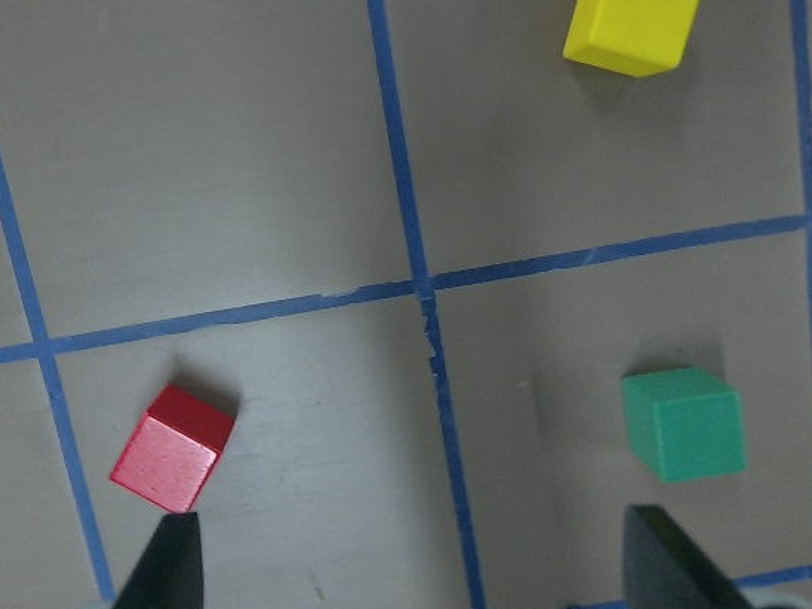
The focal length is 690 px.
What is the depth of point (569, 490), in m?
0.44
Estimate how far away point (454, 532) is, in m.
0.44
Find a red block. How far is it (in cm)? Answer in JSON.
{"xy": [172, 453], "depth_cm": 38.9}
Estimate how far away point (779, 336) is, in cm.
42.0
